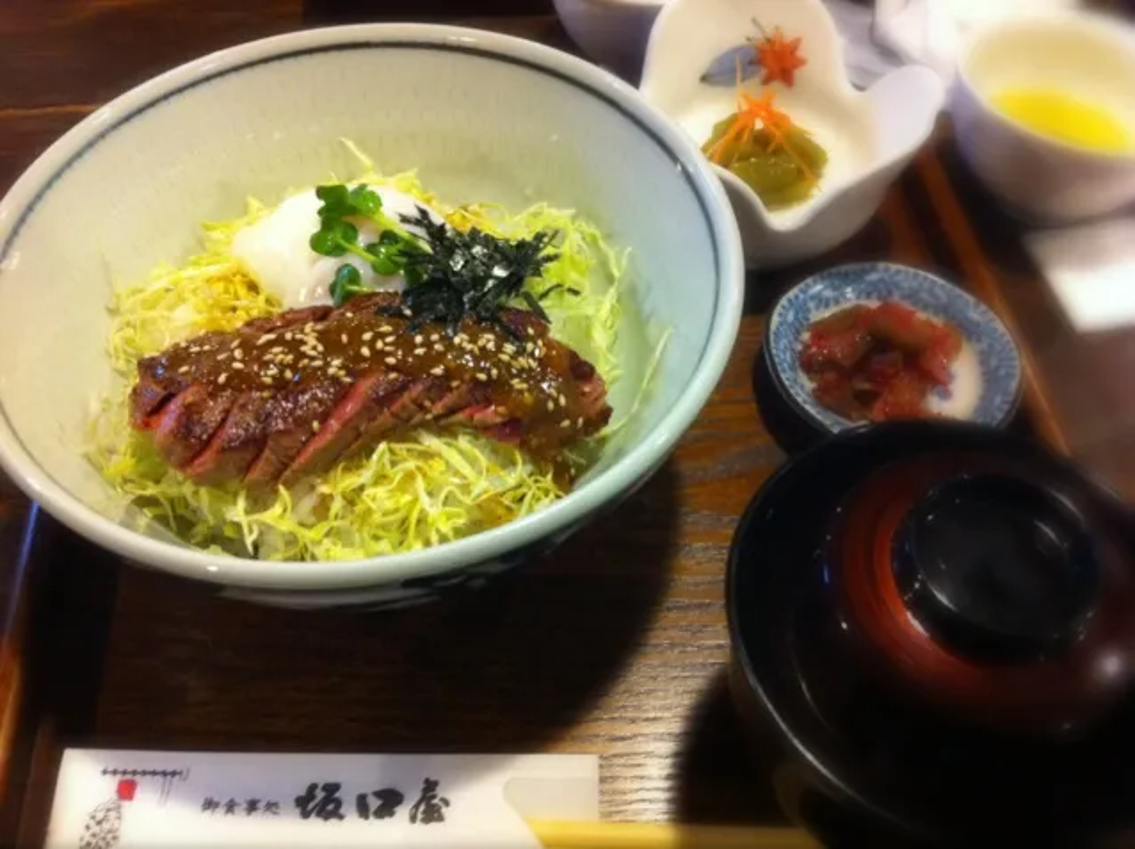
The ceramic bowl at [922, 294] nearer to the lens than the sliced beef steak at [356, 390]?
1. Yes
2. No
2
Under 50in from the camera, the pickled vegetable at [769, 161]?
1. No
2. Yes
2
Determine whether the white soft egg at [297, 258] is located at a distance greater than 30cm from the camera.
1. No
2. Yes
2
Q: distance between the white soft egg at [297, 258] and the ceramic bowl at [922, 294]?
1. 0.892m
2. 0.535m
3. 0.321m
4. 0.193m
4
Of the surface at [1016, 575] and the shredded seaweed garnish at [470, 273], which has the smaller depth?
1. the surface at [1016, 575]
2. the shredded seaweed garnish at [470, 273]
1
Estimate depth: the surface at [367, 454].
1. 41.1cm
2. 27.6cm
1
